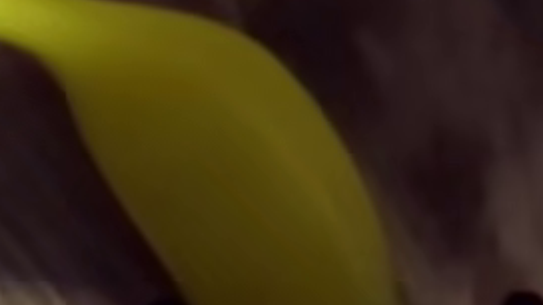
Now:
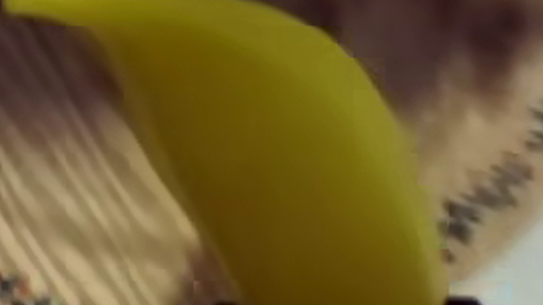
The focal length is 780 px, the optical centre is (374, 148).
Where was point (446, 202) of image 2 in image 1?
out of view
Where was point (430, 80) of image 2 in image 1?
out of view
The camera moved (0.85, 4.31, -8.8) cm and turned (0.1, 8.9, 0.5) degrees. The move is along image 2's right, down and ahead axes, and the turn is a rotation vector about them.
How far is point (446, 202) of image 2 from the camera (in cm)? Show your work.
Same point in image 1: out of view, so can't triangulate
Depth ≈ 26.0 cm
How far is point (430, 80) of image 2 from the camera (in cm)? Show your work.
Same point in image 1: out of view, so can't triangulate
Depth ≈ 24.4 cm
